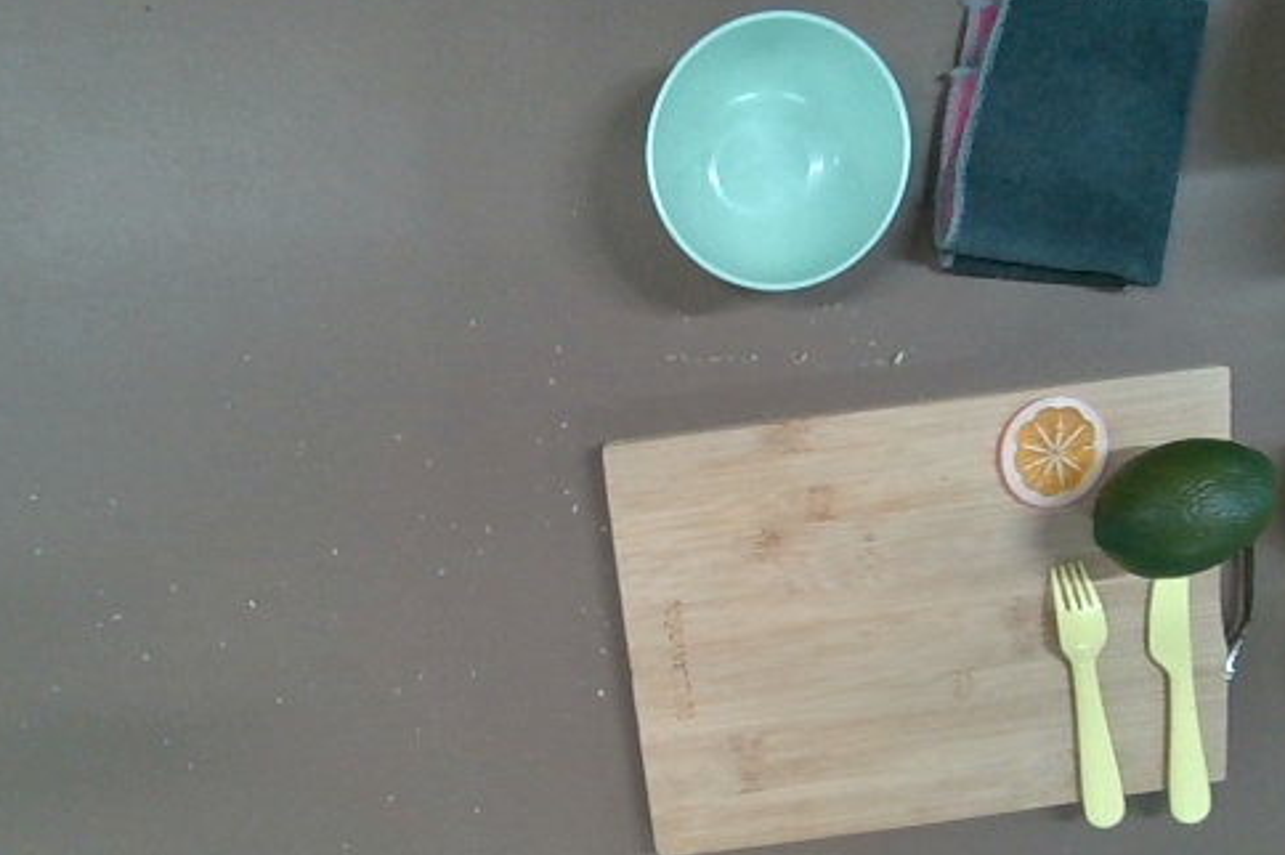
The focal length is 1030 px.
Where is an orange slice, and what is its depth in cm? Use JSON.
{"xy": [1052, 455], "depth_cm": 53.2}
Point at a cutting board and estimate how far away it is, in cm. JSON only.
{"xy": [853, 670], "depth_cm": 55.9}
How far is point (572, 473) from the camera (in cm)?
54.6
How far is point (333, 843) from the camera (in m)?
0.592
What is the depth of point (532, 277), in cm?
52.4
